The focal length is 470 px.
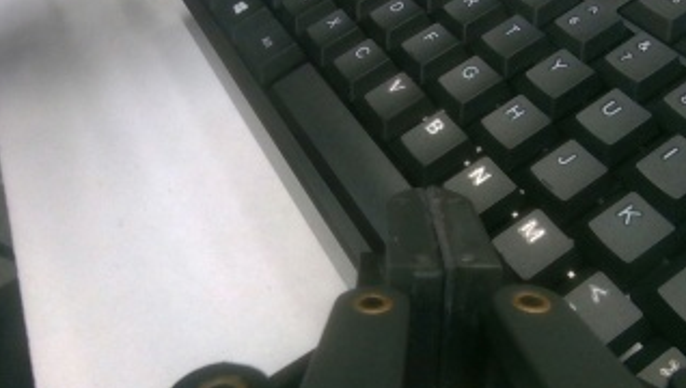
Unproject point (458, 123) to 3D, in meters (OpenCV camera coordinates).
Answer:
(0.032, -0.019, 0.126)

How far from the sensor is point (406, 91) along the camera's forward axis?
5.18 inches

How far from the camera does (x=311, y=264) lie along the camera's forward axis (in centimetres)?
13.4

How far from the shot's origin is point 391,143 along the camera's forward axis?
0.419 feet

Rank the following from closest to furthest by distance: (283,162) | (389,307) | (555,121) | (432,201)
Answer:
(389,307)
(432,201)
(555,121)
(283,162)

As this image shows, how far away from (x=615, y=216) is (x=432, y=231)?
0.158 feet

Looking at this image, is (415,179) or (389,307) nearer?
(389,307)

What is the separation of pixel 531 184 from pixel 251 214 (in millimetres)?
83

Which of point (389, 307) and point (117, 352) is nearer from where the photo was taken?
point (389, 307)

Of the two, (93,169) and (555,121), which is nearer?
(555,121)

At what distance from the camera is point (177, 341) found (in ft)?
0.43

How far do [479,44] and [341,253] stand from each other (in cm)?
7.3

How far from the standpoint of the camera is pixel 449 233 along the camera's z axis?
0.258 ft

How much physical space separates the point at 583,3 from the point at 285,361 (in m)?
0.13

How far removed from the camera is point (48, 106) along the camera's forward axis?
0.641 ft

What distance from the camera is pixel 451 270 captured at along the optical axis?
70mm

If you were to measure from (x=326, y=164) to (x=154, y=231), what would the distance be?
6.3cm

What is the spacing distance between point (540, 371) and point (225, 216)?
0.376 ft

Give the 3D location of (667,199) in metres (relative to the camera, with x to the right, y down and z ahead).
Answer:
(0.072, 0.001, 0.098)

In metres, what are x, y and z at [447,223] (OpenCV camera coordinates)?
(0.019, 0.005, 0.082)

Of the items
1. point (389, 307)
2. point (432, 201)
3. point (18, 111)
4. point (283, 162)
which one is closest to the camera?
point (389, 307)

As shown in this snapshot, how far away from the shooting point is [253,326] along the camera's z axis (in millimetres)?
129

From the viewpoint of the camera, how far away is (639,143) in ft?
0.35
